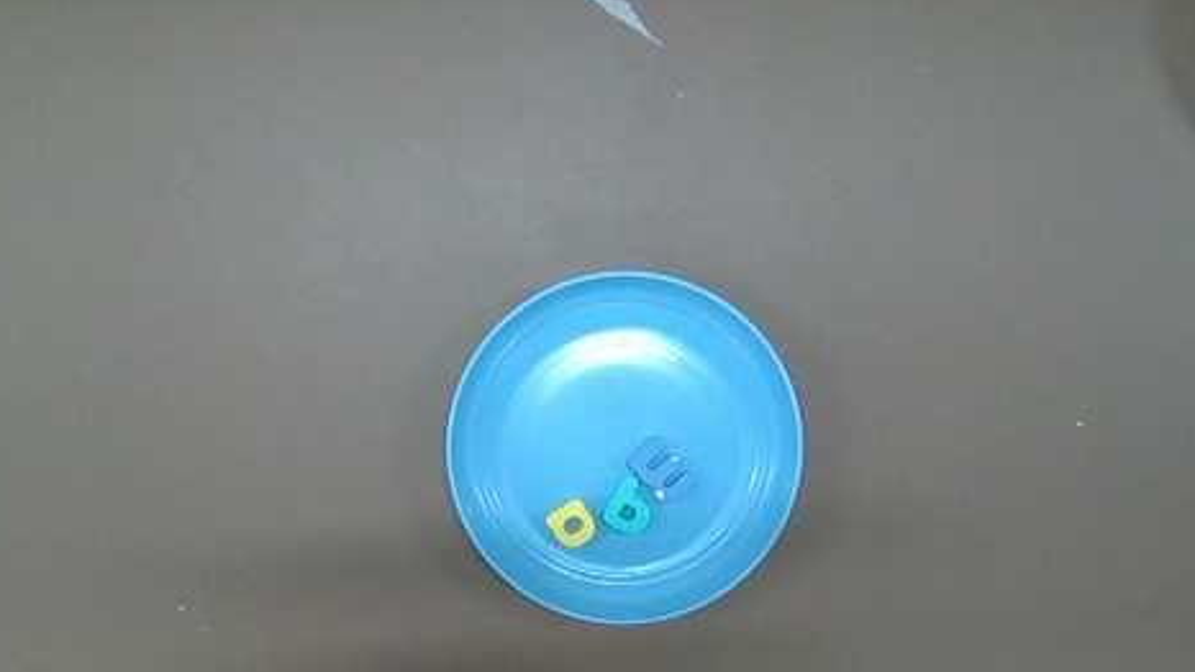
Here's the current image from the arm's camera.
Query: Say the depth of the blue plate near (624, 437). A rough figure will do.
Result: 57 centimetres
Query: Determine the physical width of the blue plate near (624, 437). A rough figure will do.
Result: 20 centimetres
